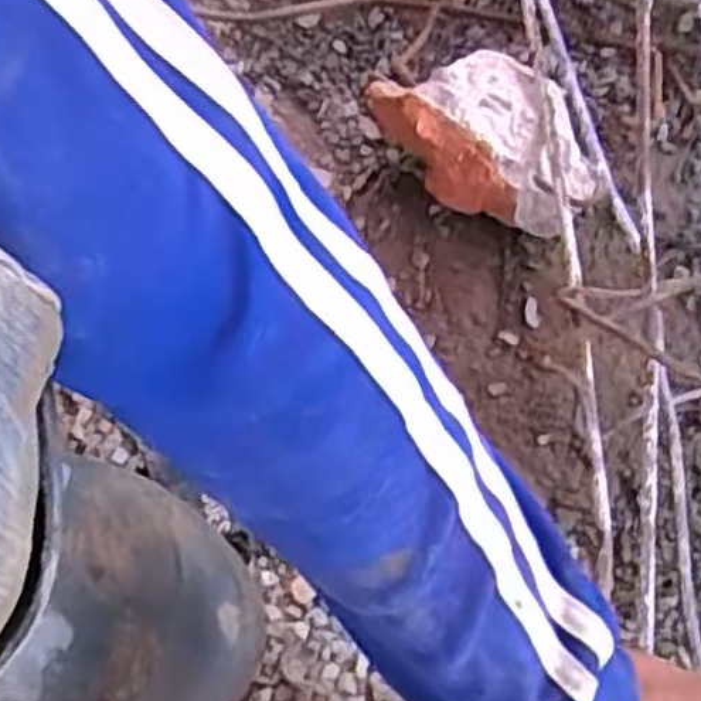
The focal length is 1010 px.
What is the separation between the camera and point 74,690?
475 mm

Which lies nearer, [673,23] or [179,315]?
[179,315]

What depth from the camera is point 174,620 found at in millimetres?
470

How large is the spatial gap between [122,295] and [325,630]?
1.042 feet

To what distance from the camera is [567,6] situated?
606mm

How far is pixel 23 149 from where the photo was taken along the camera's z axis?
0.695 ft

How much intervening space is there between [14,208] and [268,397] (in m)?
0.09

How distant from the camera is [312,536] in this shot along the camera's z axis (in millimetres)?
318

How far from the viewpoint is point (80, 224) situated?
0.23 meters

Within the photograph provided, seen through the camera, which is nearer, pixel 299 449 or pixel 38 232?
pixel 38 232

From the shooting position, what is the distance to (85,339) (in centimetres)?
25.0

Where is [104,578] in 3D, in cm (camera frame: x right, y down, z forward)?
(-11.2, 10.3, 48.8)

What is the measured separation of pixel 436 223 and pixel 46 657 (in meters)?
0.30

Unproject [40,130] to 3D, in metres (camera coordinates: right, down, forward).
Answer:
(-0.064, -0.046, 0.213)

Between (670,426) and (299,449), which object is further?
(670,426)

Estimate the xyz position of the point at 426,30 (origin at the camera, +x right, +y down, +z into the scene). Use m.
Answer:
(0.048, -0.202, 0.620)

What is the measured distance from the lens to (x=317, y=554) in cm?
32.7

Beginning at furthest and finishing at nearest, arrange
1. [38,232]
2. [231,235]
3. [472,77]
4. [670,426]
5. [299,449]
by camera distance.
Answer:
[472,77]
[670,426]
[299,449]
[231,235]
[38,232]

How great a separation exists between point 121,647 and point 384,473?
0.740 feet

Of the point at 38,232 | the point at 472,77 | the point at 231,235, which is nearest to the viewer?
the point at 38,232

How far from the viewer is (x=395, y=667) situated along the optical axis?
0.38 metres

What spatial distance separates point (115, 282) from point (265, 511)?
105 millimetres

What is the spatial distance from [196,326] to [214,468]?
60mm
